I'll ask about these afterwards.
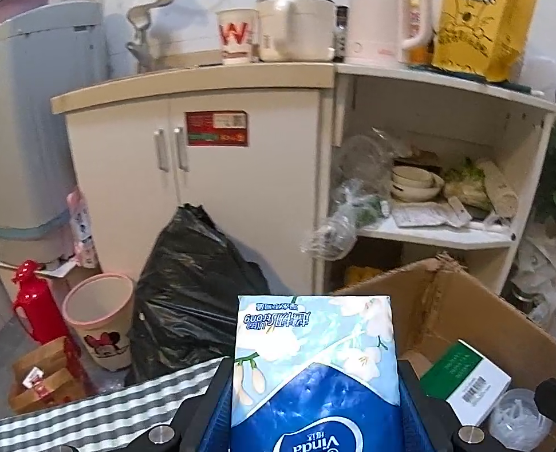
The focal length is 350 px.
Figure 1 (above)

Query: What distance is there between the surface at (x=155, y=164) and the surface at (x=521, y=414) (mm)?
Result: 845 mm
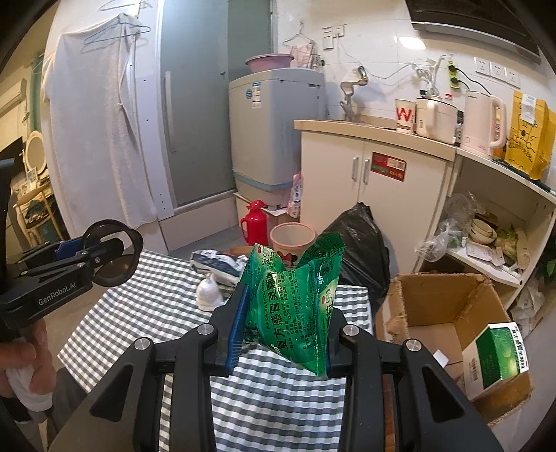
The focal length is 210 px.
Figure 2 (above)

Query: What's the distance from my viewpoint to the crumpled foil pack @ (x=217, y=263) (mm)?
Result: 385 mm
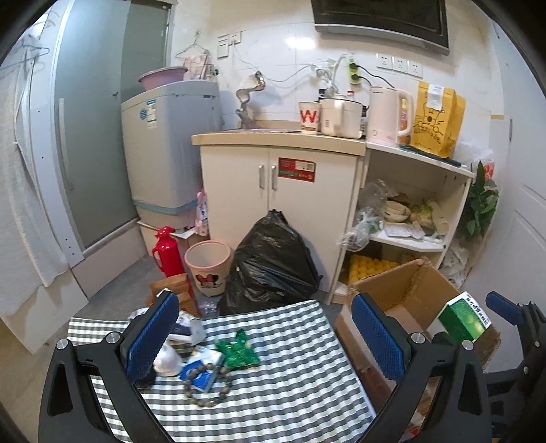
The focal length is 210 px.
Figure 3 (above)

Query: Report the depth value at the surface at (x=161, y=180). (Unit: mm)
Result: 949 mm
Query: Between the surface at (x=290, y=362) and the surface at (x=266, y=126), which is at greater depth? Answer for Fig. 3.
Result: The surface at (x=266, y=126)
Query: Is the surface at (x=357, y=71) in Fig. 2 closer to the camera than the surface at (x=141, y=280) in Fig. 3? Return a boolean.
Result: True
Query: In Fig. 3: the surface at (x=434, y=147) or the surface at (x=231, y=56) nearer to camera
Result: The surface at (x=434, y=147)
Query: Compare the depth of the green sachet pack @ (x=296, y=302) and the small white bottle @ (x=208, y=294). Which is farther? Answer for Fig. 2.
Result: The small white bottle
